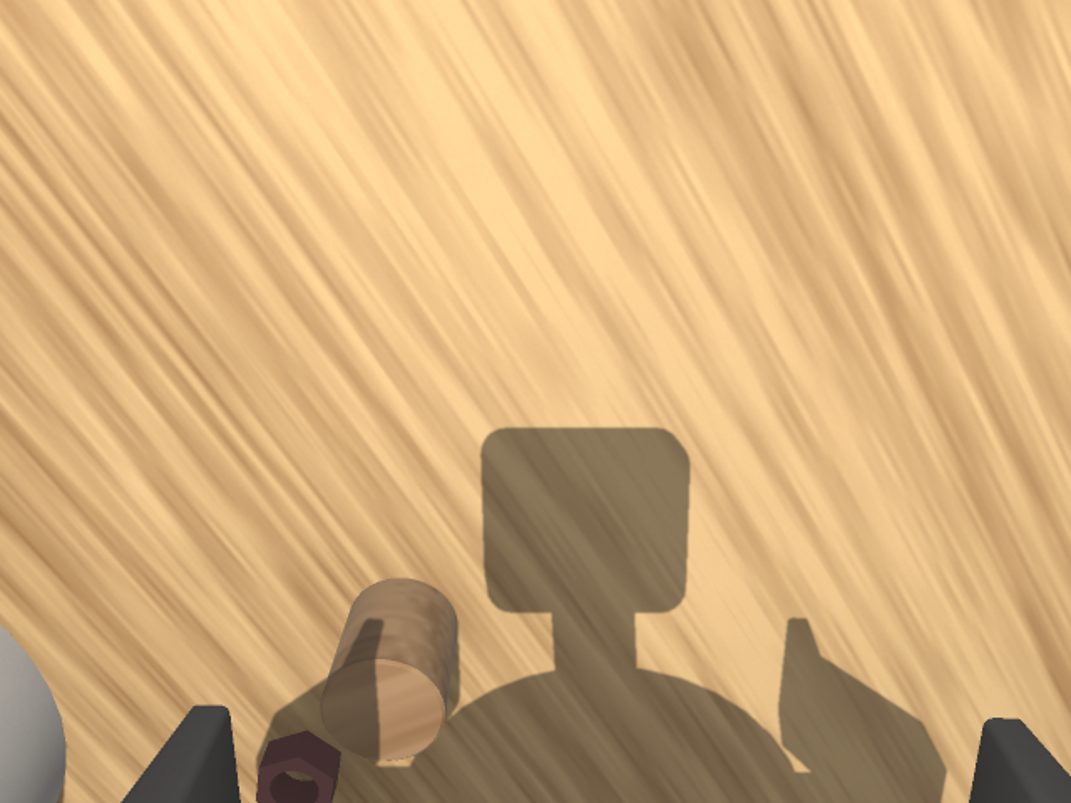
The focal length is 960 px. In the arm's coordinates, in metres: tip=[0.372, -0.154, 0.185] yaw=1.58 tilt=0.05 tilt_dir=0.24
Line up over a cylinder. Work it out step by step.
Cylinder: pixel (392, 671)
Spot straight below the gripper: (573, 402)
Offset right in the picture ~ -0.038 m
Offset up in the picture ~ -0.049 m
Picture right, in the arm's axes = (cos(yaw), sin(yaw)) = (cos(1.58), sin(1.58)) = (-0.009, 1.000)
Picture up, in the arm's axes = (-sin(yaw), cos(yaw)) = (-1.000, -0.009)
Move = offset right * picture right + offset up * picture up = -0.038 * (-0.009, 1.000) + (-0.049) * (-1.000, -0.009) = (0.049, -0.038) m
New position = tip + move = (0.372, -0.154) + (0.049, -0.038) = (0.421, -0.192) m
Distance to move = sqrt(0.049**2 + (-0.038)**2) = 0.062 m
Lined up before moving (within 0.02 m)? 0.062 >= 0.02, so no
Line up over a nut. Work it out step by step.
Nut: pixel (302, 758)
Spot straight below the gripper: (573, 402)
Offset right in the picture ~ -0.068 m
Offset up in the picture ~ -0.094 m
Picture right, in the arm's axes = (cos(yaw), sin(yaw)) = (cos(1.58), sin(1.58)) = (-0.009, 1.000)
Picture up, in the arm's axes = (-sin(yaw), cos(yaw)) = (-1.000, -0.009)
Move = offset right * picture right + offset up * picture up = -0.068 * (-0.009, 1.000) + (-0.094) * (-1.000, -0.009) = (0.095, -0.067) m
New position = tip + move = (0.372, -0.154) + (0.095, -0.067) = (0.467, -0.221) m
Distance to move = sqrt(0.095**2 + (-0.067)**2) = 0.116 m
Lined up before moving (within 0.02 m)? 0.116 >= 0.02, so no
